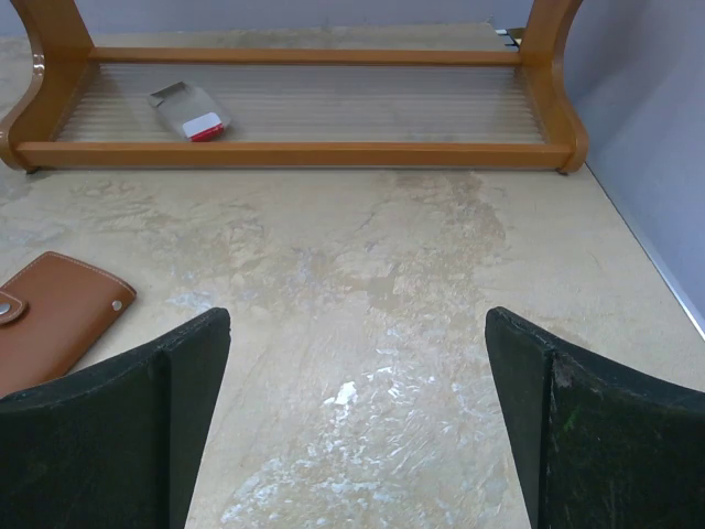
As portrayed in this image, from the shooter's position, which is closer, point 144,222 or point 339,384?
point 339,384

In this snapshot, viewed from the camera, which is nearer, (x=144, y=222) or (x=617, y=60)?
(x=144, y=222)

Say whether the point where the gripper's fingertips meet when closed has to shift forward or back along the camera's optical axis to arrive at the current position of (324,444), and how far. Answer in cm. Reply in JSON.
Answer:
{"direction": "forward", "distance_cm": 9.2}

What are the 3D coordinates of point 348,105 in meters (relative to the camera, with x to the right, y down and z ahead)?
(-0.011, -0.166, 0.434)

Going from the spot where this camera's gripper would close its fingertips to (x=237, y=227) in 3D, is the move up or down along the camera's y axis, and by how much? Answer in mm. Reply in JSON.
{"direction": "up", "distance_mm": 49}

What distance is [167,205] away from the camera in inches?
13.66

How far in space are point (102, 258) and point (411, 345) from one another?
0.231m

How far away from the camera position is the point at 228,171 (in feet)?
1.224

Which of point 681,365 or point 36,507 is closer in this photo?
point 36,507

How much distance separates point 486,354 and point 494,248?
0.297 ft

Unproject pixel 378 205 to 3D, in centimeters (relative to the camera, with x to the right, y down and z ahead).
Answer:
(1.5, -5.3, 35.4)

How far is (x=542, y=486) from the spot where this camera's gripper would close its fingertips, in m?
0.074

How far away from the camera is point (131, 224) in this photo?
33.4cm

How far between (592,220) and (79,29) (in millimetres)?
525

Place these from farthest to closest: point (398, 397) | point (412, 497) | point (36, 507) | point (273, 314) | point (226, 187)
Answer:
point (226, 187), point (273, 314), point (398, 397), point (412, 497), point (36, 507)

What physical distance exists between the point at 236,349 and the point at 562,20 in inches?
15.66

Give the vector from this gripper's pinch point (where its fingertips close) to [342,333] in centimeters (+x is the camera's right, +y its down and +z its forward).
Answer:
(-1.0, 2.5, 13.4)

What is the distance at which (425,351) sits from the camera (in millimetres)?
278

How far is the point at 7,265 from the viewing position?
12.10 inches

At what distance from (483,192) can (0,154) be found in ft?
1.313

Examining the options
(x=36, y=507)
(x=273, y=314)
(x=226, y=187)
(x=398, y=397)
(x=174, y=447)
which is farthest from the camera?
(x=226, y=187)

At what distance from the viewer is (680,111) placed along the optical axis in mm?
351

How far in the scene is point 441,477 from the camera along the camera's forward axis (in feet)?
0.766

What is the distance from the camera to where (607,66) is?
0.434m

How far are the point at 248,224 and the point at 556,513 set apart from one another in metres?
0.289

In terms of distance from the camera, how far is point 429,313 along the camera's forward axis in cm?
29.5

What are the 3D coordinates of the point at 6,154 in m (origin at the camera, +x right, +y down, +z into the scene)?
(-0.290, -0.094, 0.350)
